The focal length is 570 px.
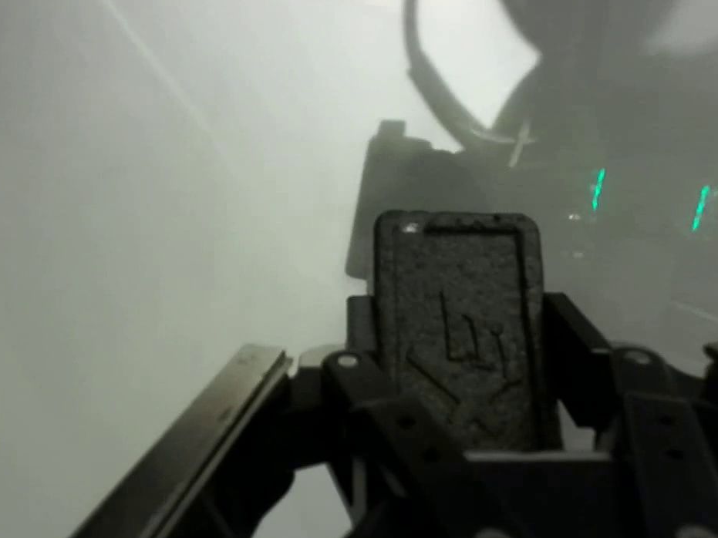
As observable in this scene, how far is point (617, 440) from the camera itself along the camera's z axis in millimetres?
101

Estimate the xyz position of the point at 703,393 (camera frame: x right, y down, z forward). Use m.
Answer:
(0.074, 0.027, 0.121)

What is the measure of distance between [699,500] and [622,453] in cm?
1.9

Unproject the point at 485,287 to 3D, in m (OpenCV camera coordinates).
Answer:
(0.037, 0.006, 0.167)

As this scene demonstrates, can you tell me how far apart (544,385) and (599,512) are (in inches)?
2.75

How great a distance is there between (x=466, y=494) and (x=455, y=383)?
7.7 centimetres

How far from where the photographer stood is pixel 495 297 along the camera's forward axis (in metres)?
0.166

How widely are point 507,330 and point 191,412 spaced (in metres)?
0.093

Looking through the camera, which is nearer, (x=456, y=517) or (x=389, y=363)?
(x=456, y=517)

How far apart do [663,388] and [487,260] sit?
6.7cm

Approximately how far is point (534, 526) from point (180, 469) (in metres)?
0.054

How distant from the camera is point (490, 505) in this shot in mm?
75

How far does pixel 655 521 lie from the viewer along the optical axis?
0.072m

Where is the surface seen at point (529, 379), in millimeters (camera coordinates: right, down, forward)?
(47, 30, 154)

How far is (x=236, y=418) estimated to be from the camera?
102 mm

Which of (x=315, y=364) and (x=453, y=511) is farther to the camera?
(x=315, y=364)

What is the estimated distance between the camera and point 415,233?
0.171 meters

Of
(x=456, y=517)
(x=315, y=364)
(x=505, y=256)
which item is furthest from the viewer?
(x=505, y=256)

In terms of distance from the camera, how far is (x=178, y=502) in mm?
83

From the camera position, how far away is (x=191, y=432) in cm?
9.8

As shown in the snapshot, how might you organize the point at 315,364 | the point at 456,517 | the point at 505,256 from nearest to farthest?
the point at 456,517, the point at 315,364, the point at 505,256

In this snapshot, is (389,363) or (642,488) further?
(389,363)

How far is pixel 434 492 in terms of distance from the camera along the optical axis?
77mm
